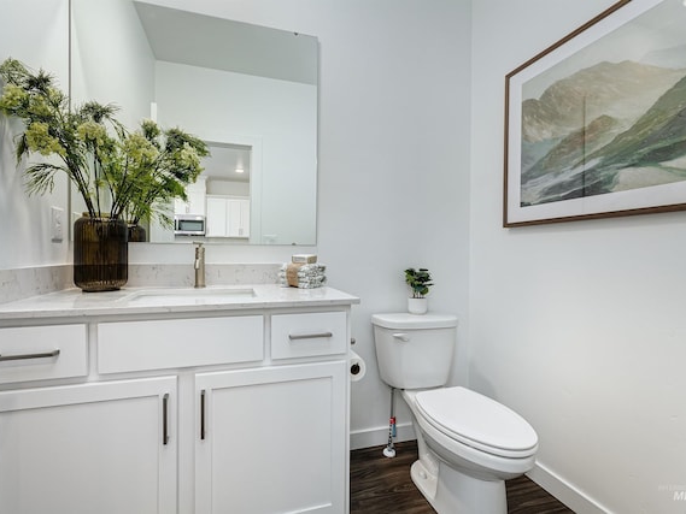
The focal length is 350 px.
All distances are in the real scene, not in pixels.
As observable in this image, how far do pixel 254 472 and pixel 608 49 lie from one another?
196 cm

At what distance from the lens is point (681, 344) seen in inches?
44.6

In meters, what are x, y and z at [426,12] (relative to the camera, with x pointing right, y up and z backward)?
(0.46, 1.37, -1.97)

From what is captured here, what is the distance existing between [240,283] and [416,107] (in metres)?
1.34

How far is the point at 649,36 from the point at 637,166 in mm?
425

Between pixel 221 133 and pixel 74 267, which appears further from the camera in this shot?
pixel 221 133

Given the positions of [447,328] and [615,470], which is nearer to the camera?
[615,470]

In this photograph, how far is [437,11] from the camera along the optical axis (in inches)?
78.6

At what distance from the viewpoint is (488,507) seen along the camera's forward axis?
1.27 m

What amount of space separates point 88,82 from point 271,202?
919 mm

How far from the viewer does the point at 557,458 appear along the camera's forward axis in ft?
5.03

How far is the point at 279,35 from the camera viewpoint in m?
1.70

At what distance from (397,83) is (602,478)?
198cm

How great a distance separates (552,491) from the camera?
1.54 meters

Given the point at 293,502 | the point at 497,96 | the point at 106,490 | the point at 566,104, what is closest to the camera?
the point at 106,490

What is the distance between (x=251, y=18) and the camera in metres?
1.68

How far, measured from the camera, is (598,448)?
53.8 inches

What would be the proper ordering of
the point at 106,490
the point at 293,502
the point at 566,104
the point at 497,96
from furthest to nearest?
the point at 497,96
the point at 566,104
the point at 293,502
the point at 106,490

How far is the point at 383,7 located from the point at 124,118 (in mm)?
1435

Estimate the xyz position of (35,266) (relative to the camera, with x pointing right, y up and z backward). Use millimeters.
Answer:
(-1067, -33, -1176)

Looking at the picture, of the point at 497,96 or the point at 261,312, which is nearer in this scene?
the point at 261,312

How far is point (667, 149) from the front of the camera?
3.80 feet

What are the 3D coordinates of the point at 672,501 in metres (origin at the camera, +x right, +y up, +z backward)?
(1.03, -0.77, -1.14)
